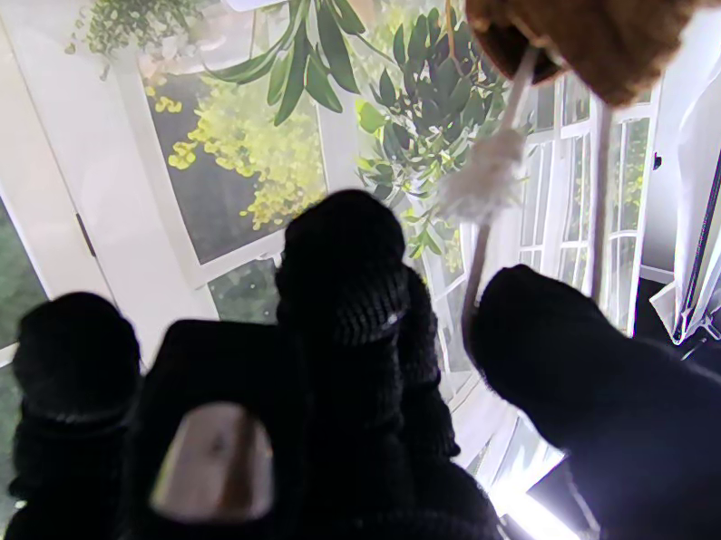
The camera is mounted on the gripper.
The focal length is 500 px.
Between the point at (365, 331) and the point at (80, 191), the nearer to the camera turns out to be the point at (365, 331).
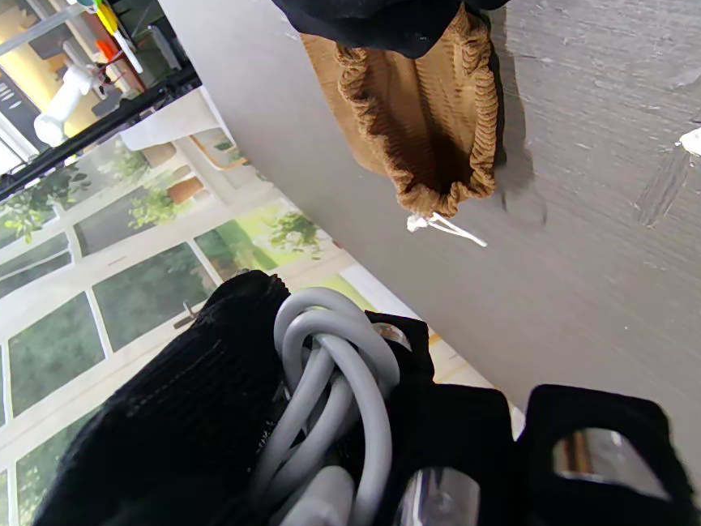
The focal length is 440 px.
Between the point at (482, 349) and the point at (504, 272), the nearer to the camera turns out to be the point at (504, 272).
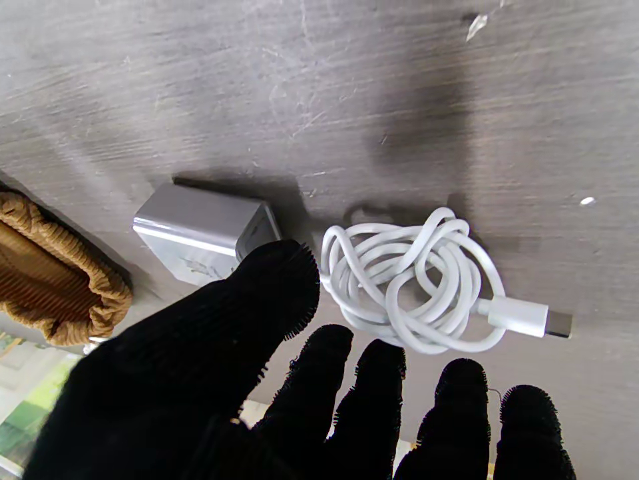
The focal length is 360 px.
Between the point at (431, 73) and the point at (126, 201), the nearer to the camera turns out to be the point at (431, 73).
